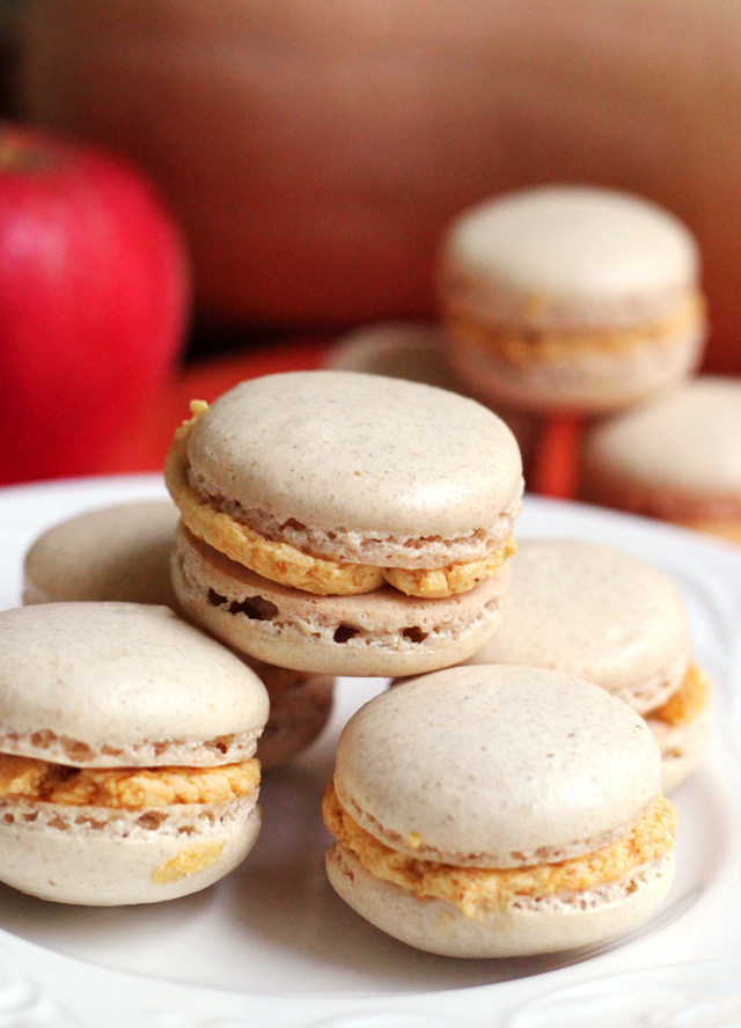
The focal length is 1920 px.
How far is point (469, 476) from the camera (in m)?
0.24
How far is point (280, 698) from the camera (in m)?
0.27
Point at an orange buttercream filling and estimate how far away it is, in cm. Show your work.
Location: (506, 881)
Opposite edges: (343, 846), (673, 846)
Apparent size = 673 - 343 = 330 px
Real size ~ 3.9 cm
Depth = focal length * real size / apparent size = 1920 * 3.9 / 330 = 22.7 cm
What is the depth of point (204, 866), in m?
0.23
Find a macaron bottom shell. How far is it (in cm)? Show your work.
Location: (503, 922)
Opposite edges: (332, 887), (648, 915)
Apparent size = sqrt((648 - 332)**2 + (915 - 887)**2) = 317 px
Real size ~ 3.8 cm
Depth = focal length * real size / apparent size = 1920 * 3.8 / 317 = 23.0 cm
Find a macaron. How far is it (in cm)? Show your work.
Location: (352, 489)
Opposite edges: (168, 457), (515, 516)
Apparent size = sqrt((515 - 168)**2 + (516 - 457)**2) = 352 px
Real size ~ 4.3 cm
Depth = focal length * real size / apparent size = 1920 * 4.3 / 352 = 23.5 cm
